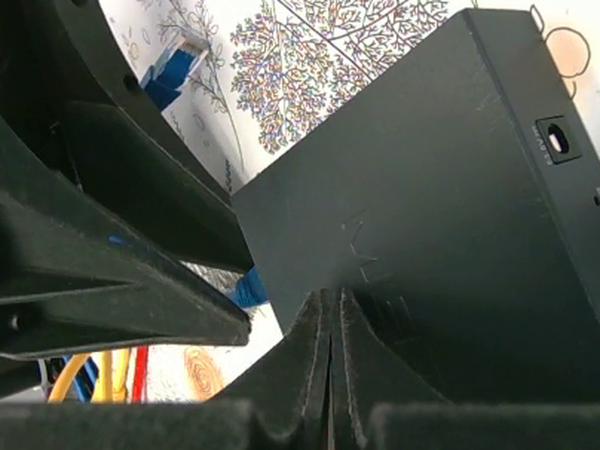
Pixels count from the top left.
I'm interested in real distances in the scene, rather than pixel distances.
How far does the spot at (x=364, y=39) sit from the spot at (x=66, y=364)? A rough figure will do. 410 mm.
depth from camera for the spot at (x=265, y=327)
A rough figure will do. 233 mm.
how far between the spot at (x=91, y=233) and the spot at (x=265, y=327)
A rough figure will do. 87 mm.
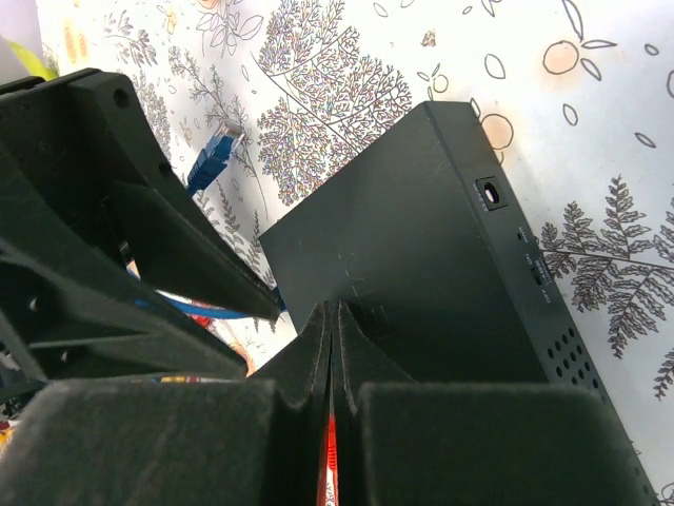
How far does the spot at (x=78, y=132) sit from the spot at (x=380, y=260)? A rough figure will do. 130 mm.
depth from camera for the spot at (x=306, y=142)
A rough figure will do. 181 mm.
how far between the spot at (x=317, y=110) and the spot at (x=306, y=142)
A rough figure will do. 15 mm.
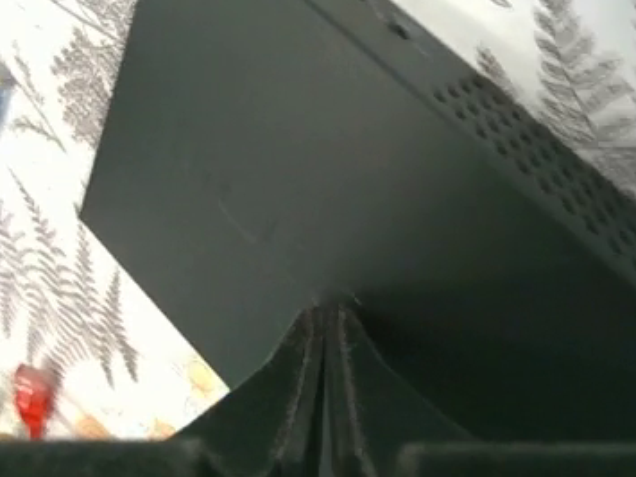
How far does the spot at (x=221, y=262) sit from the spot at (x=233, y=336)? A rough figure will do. 20 mm.
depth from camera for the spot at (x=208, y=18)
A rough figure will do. 148 mm.
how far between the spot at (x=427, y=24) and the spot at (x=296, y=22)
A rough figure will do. 29 mm.
